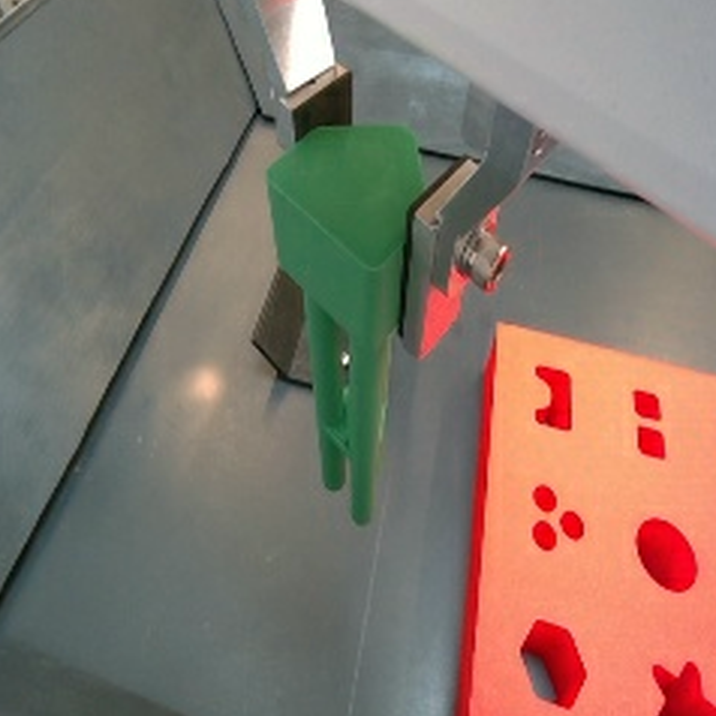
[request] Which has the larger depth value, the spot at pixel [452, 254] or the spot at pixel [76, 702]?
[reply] Of the spot at pixel [452, 254] and the spot at pixel [76, 702], the more remote from the camera is the spot at pixel [76, 702].
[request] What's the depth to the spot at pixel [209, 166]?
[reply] The depth of the spot at pixel [209, 166] is 53.8 centimetres.
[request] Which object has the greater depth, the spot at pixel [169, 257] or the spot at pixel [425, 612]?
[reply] Given the spot at pixel [169, 257] and the spot at pixel [425, 612], the farther one from the lens is the spot at pixel [169, 257].
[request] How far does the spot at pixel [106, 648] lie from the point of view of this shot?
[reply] The spot at pixel [106, 648] has a depth from the camera of 31.2 centimetres.
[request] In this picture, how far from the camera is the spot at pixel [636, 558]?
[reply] The photo places the spot at pixel [636, 558] at a depth of 29.4 centimetres.
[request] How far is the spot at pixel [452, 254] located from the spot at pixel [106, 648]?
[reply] From the spot at pixel [452, 254] to the spot at pixel [106, 648] it is 32.2 centimetres.
